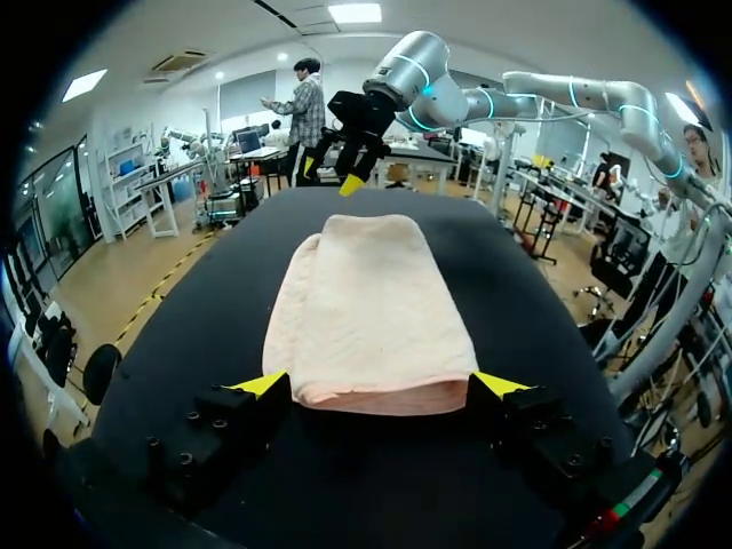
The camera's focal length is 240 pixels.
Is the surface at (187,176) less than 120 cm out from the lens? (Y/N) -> N
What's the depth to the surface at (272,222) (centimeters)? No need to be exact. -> 50
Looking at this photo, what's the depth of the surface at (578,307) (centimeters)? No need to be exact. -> 147
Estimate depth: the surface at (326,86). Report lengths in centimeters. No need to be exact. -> 312
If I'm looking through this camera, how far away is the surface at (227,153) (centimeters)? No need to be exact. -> 204
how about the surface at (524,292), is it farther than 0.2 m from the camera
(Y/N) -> Y
